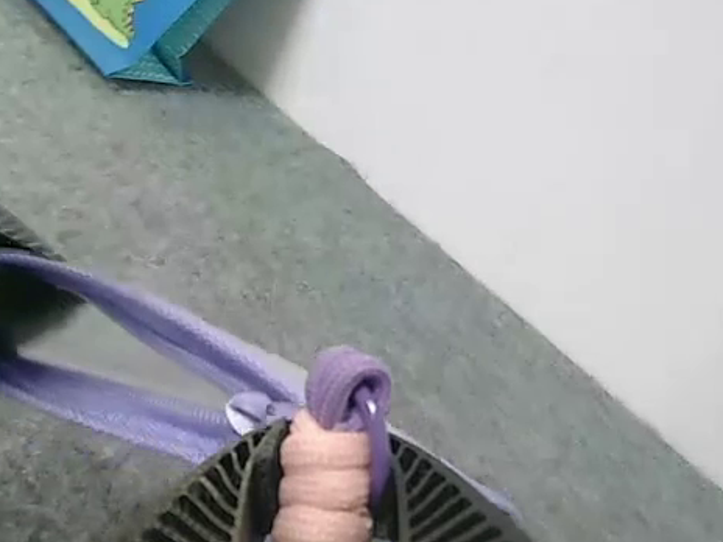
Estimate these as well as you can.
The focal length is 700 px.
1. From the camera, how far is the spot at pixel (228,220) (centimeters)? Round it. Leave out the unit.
47
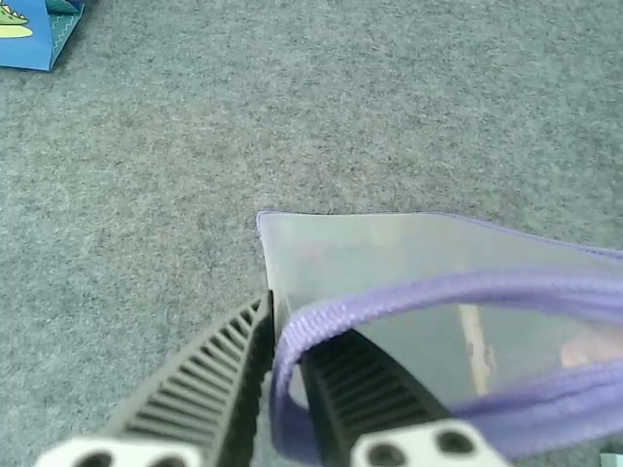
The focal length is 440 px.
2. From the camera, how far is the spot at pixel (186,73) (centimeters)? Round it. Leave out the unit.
36
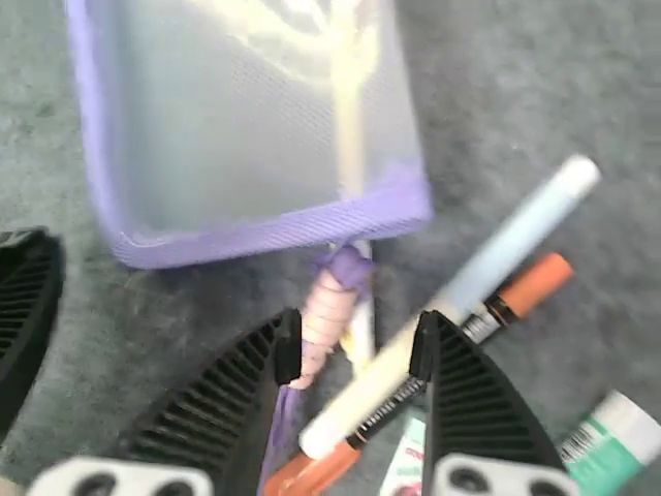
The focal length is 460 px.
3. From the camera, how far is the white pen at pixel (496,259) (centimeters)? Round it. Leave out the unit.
17
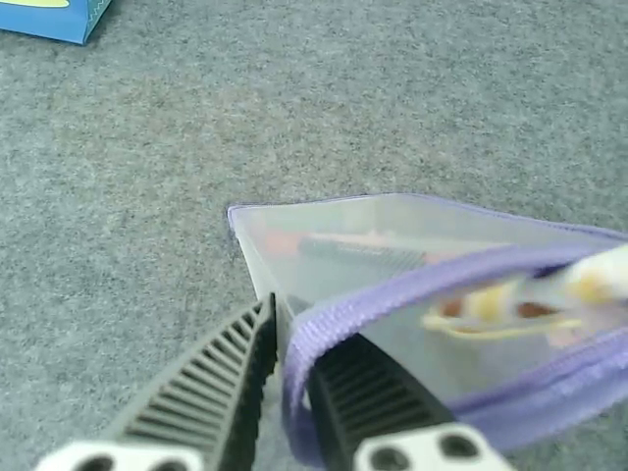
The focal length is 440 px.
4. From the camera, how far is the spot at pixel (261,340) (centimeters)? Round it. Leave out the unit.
11
